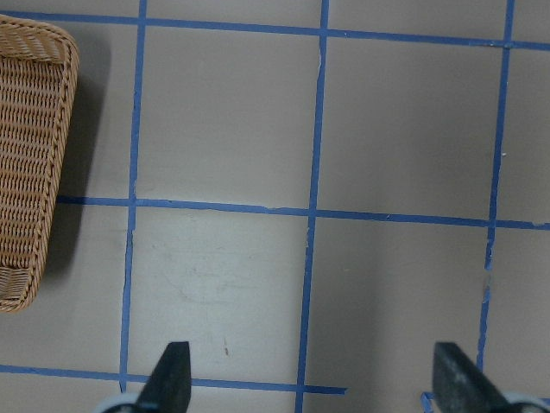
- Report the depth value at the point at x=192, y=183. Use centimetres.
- The distance between the lens and the point at x=192, y=183 is 53.8 centimetres.
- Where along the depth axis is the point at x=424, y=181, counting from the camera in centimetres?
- Relative to the camera, the point at x=424, y=181 sits at a depth of 53.3 centimetres.
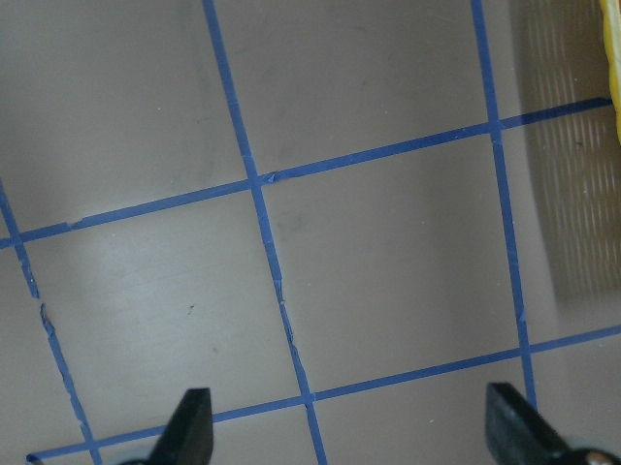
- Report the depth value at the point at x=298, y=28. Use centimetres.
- The distance between the lens and the point at x=298, y=28 is 41.2 centimetres.
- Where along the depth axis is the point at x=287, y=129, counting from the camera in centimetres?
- Relative to the camera, the point at x=287, y=129 sits at a depth of 43.0 centimetres.
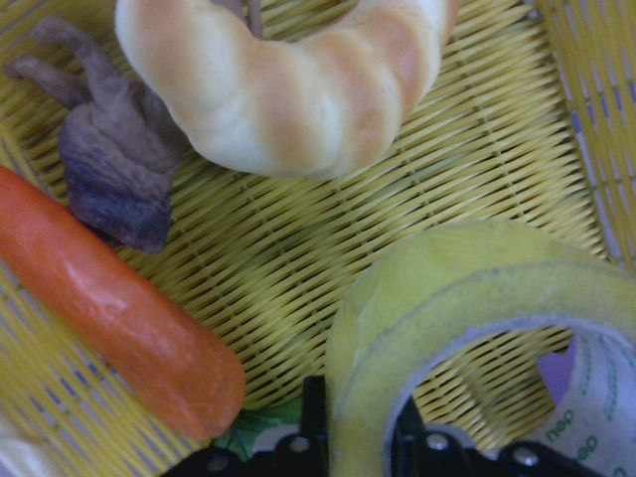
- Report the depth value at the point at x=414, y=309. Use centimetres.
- The distance between the lens and the point at x=414, y=309 is 10.7 centimetres.
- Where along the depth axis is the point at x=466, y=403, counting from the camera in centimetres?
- Relative to the camera, the point at x=466, y=403 sits at a depth of 25.2 centimetres.
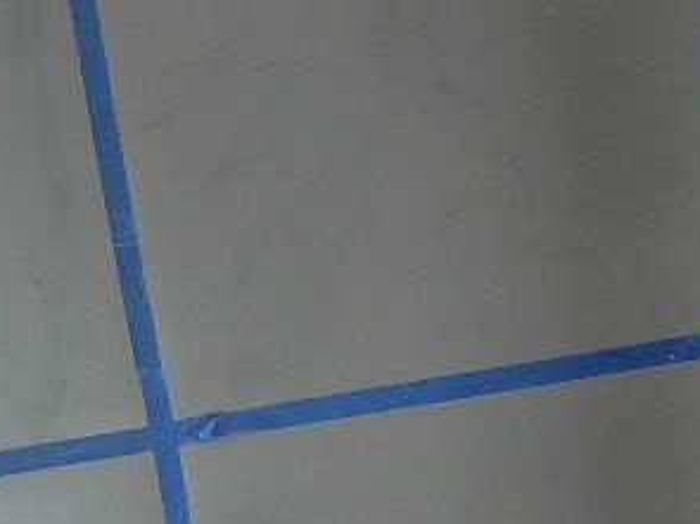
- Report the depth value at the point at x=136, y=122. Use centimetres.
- The distance between the lens and the point at x=136, y=122 is 41.7 centimetres.
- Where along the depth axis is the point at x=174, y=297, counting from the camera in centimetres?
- Relative to the camera, the point at x=174, y=297 sits at a depth of 42.2 centimetres.
